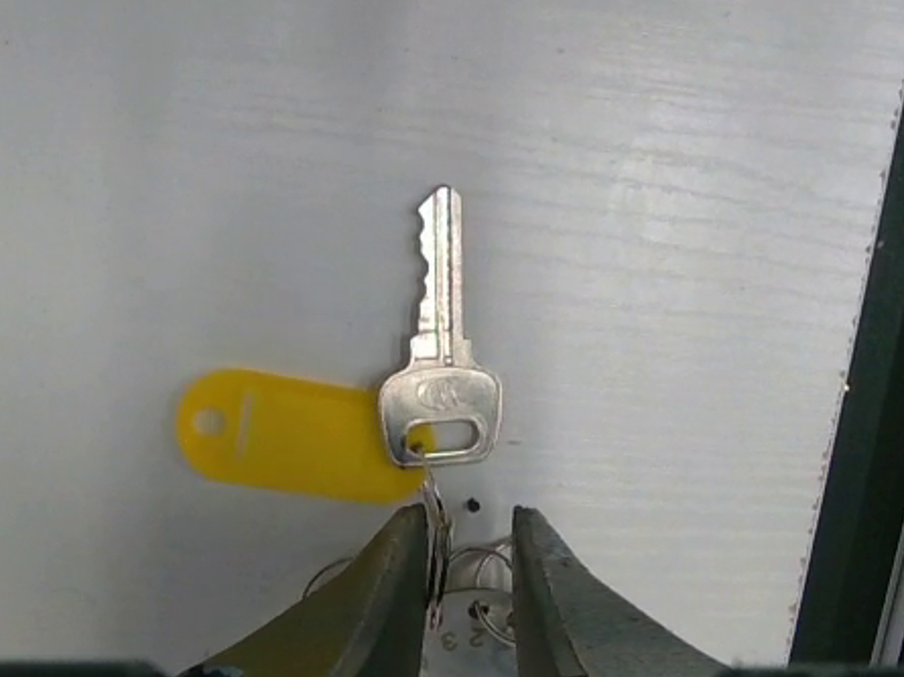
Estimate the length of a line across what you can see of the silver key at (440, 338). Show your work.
Physical size ≈ 5.3 cm
Edges: (440, 188), (440, 464)
Apparent size = 464 - 188 = 276 px
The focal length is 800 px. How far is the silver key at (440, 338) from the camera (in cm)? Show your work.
Depth = focal length · physical size / apparent size = 800 · 5.3 / 276 = 15.4 cm
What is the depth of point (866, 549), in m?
0.188
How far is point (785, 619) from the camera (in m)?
0.185
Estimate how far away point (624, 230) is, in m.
0.153
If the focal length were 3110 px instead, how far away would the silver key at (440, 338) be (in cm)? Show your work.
Depth = focal length · physical size / apparent size = 3110 · 5.3 / 276 = 59.7 cm
